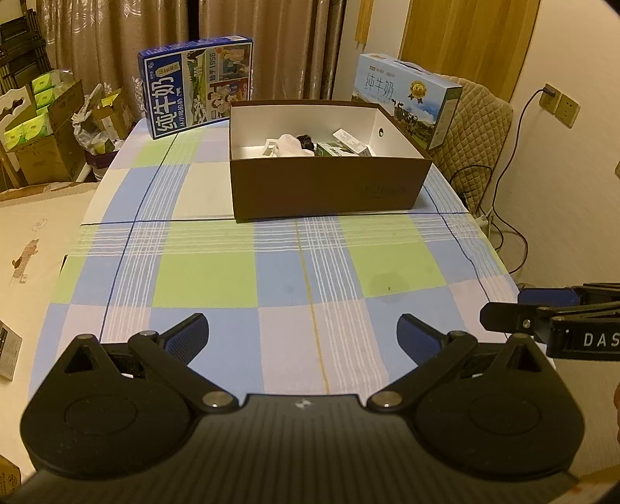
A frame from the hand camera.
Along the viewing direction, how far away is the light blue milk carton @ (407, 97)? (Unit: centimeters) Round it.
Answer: 64 cm.
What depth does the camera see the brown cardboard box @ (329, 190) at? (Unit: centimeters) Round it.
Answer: 46 cm.
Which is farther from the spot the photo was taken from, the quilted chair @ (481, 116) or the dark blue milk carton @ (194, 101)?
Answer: The quilted chair.
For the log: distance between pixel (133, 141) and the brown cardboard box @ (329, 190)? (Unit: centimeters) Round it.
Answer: 54 cm.
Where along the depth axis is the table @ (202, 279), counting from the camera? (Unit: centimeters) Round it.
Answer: 39 cm.
